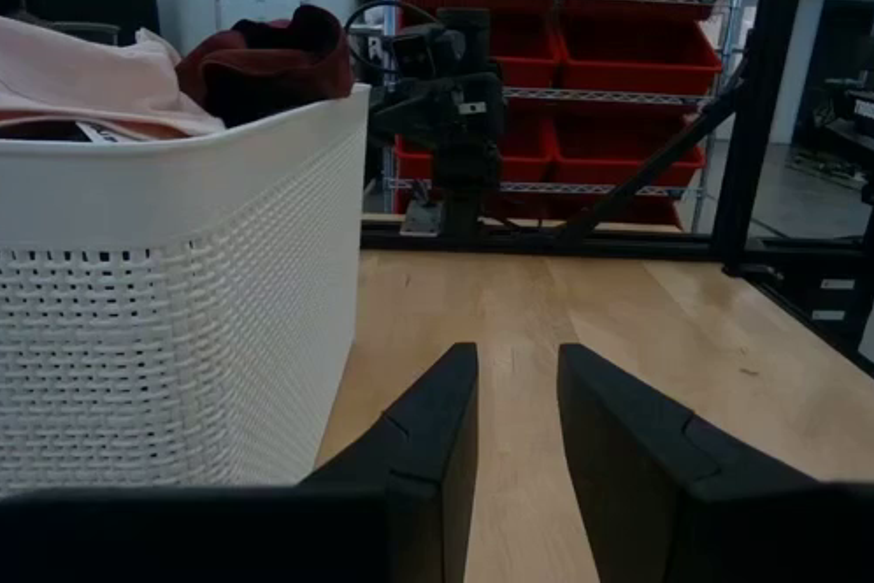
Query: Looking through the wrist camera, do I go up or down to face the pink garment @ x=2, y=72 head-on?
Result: Up.
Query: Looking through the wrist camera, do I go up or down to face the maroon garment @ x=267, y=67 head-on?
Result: Up.
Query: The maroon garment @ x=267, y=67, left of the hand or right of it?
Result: Left.
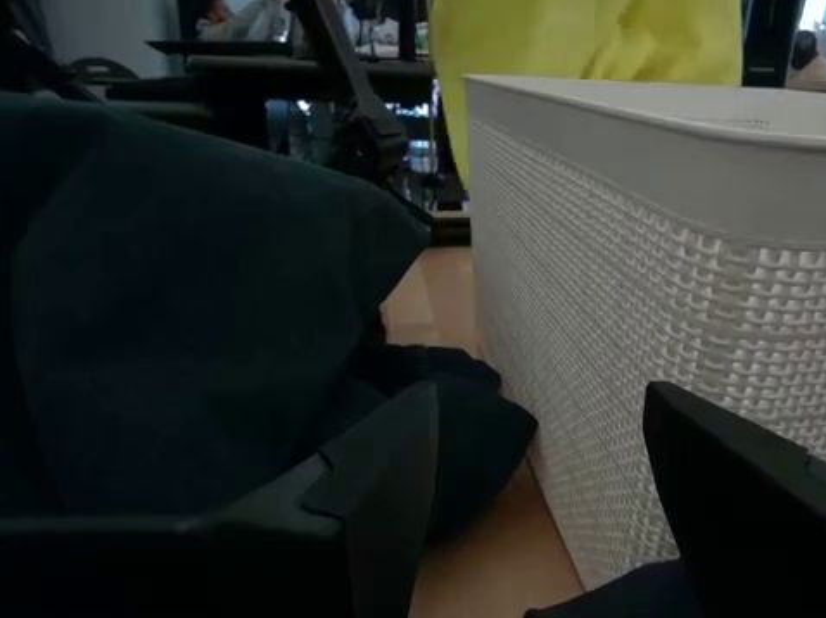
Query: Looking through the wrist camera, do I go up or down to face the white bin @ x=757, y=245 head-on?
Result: Up.
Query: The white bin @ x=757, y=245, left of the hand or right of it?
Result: Right.
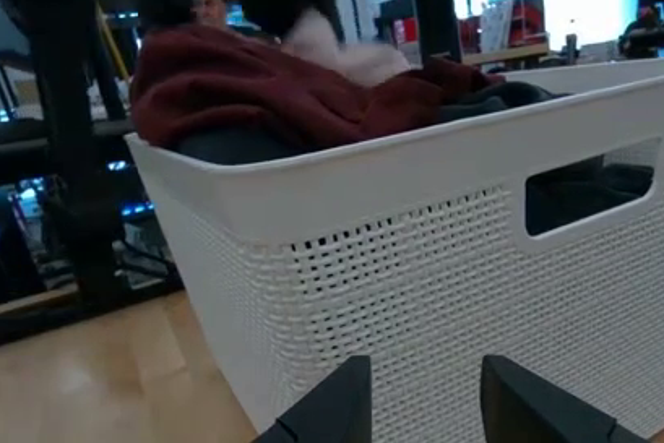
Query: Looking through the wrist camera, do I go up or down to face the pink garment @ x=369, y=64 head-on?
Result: Up.
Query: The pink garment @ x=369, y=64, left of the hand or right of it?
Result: Left.
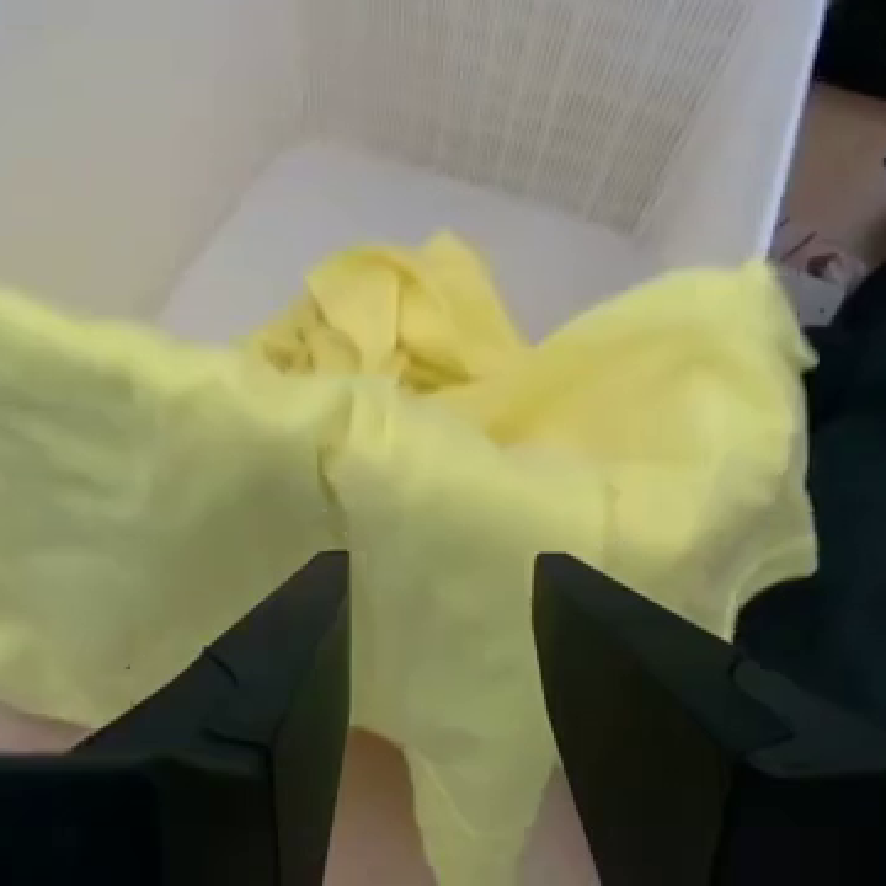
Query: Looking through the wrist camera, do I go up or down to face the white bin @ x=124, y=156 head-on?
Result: Up.
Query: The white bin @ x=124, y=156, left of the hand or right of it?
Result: Left.
